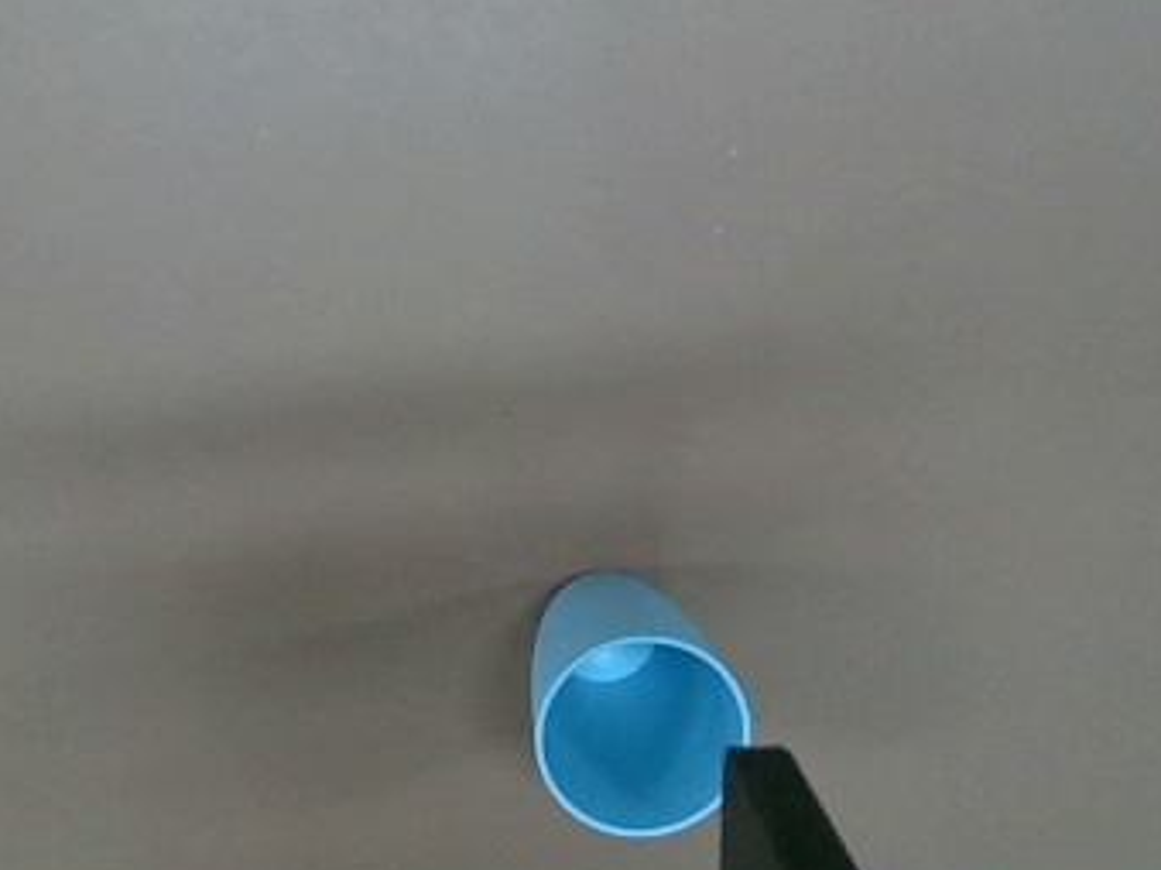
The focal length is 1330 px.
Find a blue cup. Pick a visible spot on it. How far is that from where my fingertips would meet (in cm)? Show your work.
Where the fingertips would meet: pixel (334, 777), depth ~ 16.4 cm
Blue cup: pixel (638, 710), depth ~ 56.1 cm
Ahead = object depth - fingertip depth = 56.1 - 16.4 = 39.7 cm
Right of the fingertips ~ 10.4 cm
Down from the fingertips ~ 12.2 cm
Total distance = sqrt(ahead**2 + right**2 + down**2) = sqrt(39.7**2 + 10.4**2 + 12.2**2) = 42.8 cm
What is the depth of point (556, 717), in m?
0.557
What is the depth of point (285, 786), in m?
0.598
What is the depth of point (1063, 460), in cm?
58.0
